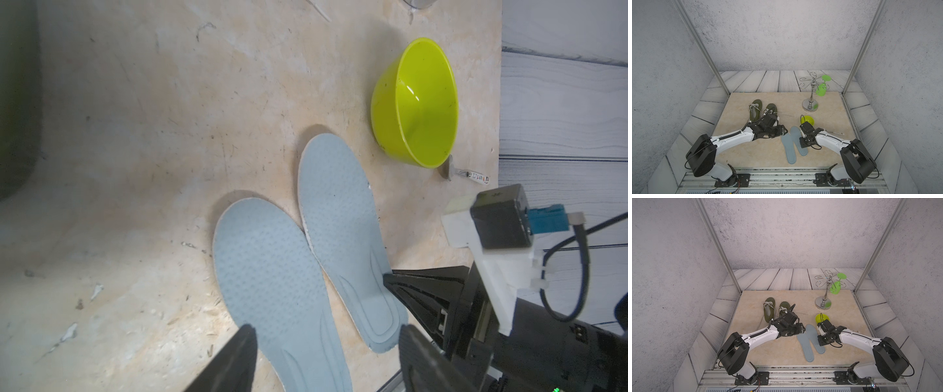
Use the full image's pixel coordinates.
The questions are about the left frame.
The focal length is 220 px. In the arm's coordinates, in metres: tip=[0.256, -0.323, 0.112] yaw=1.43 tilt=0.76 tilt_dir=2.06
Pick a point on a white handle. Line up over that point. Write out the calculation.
White handle: pixel (473, 176)
Where the gripper would land: (245, 270)
Error right in the image ≈ 0.401 m
Error up in the image ≈ 0.080 m
Image right, in the arm's axes = (cos(yaw), sin(yaw)) = (cos(1.43), sin(1.43)) = (0.140, 0.990)
Image up, in the arm's axes = (-sin(yaw), cos(yaw)) = (-0.990, 0.140)
Move = error right × image right + error up × image up = 0.401 × (0.140, 0.990) + 0.080 × (-0.990, 0.140) = (-0.023, 0.408) m
New position = tip + move = (0.256, -0.323) + (-0.023, 0.408) = (0.233, 0.085) m
Distance to move = √((-0.023)² + 0.408²) = 0.409 m
Already lined up (within 0.02 m)? 0.409 ≥ 0.02, so no
